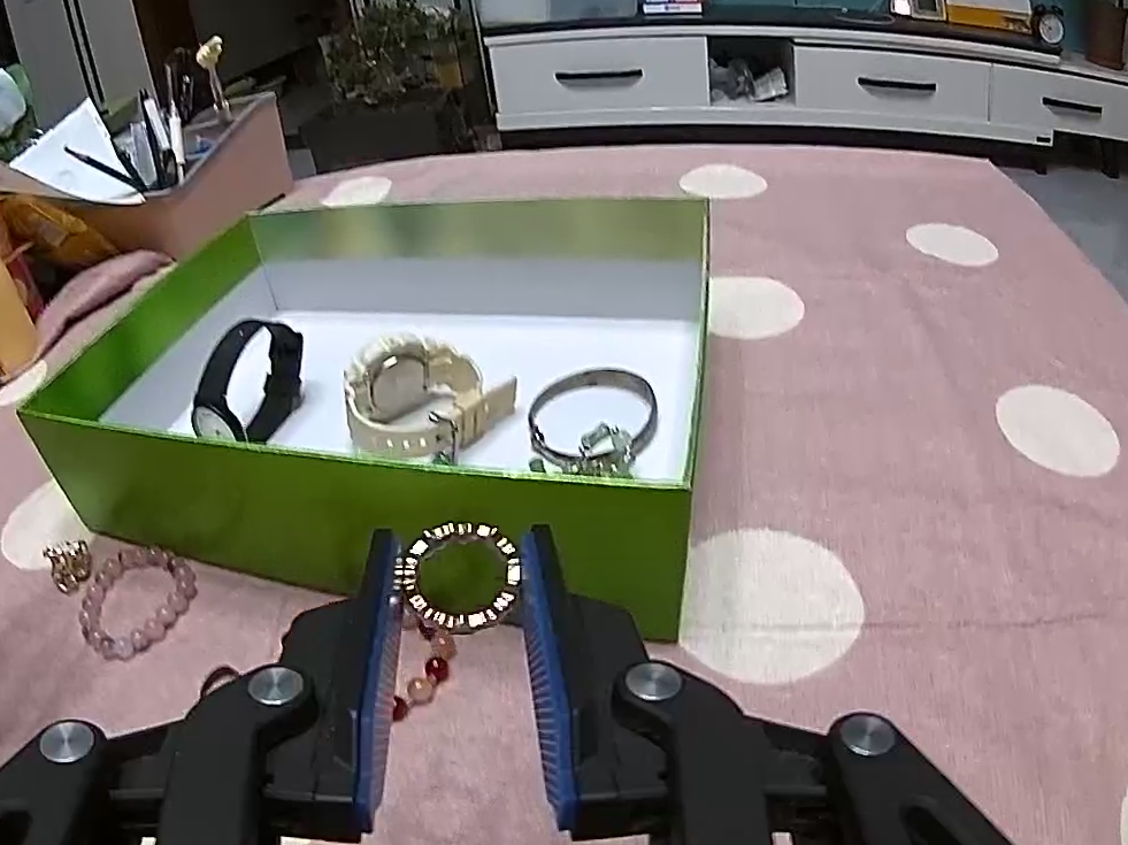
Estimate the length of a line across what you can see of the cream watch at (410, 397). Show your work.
Actual span: about 7.7 cm
Opposite edges: (345, 392), (514, 405)
Apparent span = sqrt((514 - 345)^2 + (405 - 392)^2) = 169 px
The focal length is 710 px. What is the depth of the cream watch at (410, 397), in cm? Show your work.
Distance = focal length * actual span / apparent span = 710 * 7.7 / 169 = 32.3 cm
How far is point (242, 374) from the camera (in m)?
0.40
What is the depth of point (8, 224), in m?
0.52
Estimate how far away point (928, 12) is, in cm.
155.9
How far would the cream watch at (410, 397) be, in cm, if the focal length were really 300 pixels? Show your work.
Distance = focal length * actual span / apparent span = 300 * 7.7 / 169 = 13.7 cm
